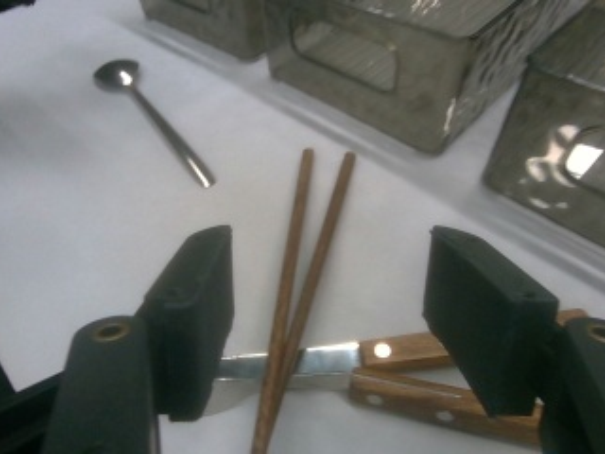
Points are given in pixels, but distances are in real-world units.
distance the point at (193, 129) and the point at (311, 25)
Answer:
10.4 centimeters
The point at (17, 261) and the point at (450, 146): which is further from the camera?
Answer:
The point at (450, 146)
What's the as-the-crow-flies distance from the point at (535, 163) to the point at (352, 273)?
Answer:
10.6 centimeters
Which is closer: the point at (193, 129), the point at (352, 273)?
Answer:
The point at (352, 273)
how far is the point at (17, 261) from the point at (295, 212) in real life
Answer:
15.6 centimeters
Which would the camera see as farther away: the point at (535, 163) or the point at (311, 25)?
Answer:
The point at (311, 25)
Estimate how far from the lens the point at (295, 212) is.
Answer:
22.8 centimeters
